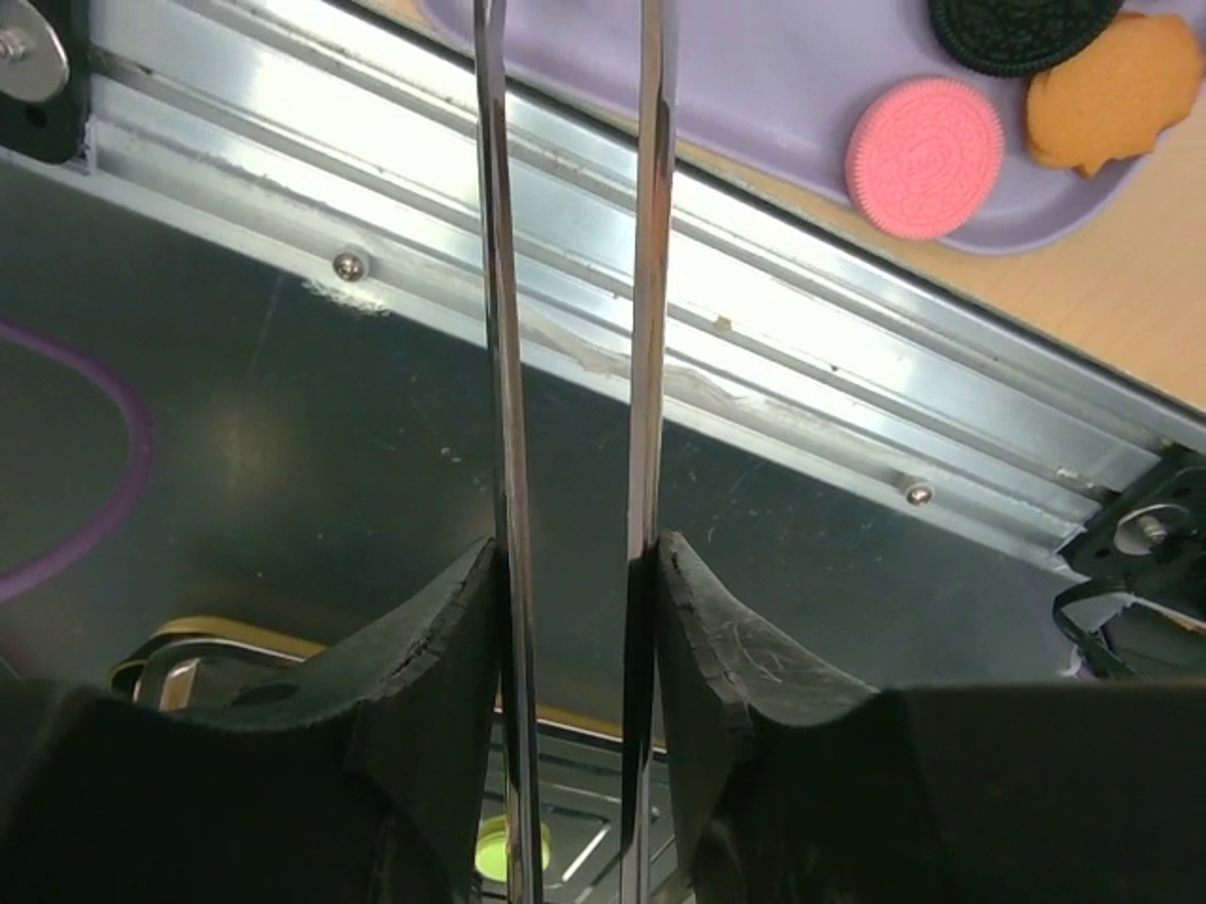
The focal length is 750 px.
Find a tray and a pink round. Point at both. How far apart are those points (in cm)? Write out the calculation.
Tray: pixel (754, 57), depth ≈ 20.8 cm
Pink round: pixel (922, 155), depth ≈ 21.2 cm
Gap across the image ≈ 5.5 cm
Depth gap = 21.2 - 20.8 = 0.4 cm
Distance = sqrt(gap across the image^2 + depth gap^2) = sqrt(5.5^2 + 0.4^2) = 5.5 cm
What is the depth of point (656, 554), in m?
0.129
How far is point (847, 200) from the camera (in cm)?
22.2
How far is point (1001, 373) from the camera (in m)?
0.278
